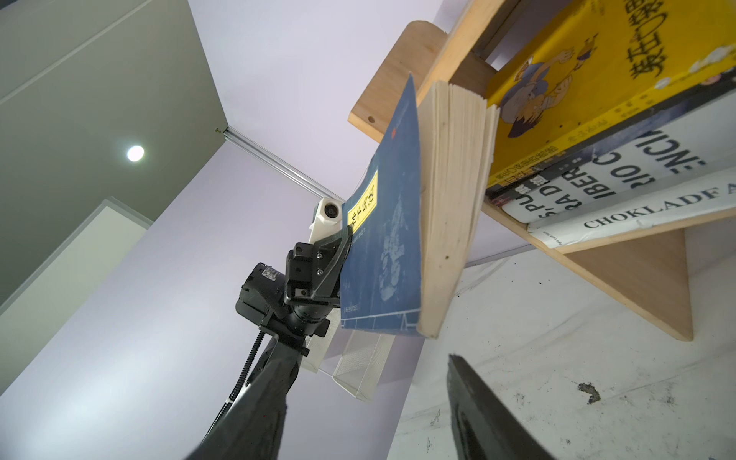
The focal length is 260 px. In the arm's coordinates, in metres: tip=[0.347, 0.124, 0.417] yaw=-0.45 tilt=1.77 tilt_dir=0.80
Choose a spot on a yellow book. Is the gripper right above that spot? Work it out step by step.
Yellow book: at (577, 79)
Spot straight below the gripper: below the picture
Gap right in the picture ≈ 0.201 m
Gap up in the picture ≈ 0.105 m
Picture right, in the arm's axes = (cos(yaw), sin(yaw)) = (cos(-0.45), sin(-0.45)) = (0.900, -0.435)
Picture up, in the arm's axes = (-sin(yaw), cos(yaw)) = (0.435, 0.900)
Move = gap right × picture right + gap up × picture up = 0.201 × (0.900, -0.435) + 0.105 × (0.435, 0.900) = (0.227, 0.007) m
Target = tip + move = (0.347, 0.124) + (0.227, 0.007) = (0.574, 0.131) m
Length of the move = √(0.227² + 0.007²) = 0.227 m
Lined up (within 0.02 m)? 0.227 ≥ 0.02, so no
